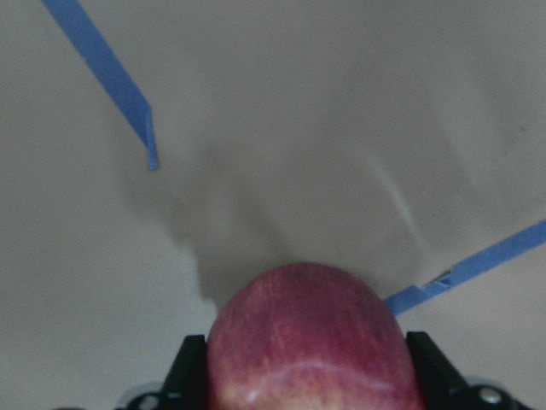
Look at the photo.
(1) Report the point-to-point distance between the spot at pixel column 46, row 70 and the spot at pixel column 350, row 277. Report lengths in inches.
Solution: 5.0 inches
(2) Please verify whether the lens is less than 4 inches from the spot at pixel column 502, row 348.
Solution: Nope
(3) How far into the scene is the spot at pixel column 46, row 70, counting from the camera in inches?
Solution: 5.0 inches
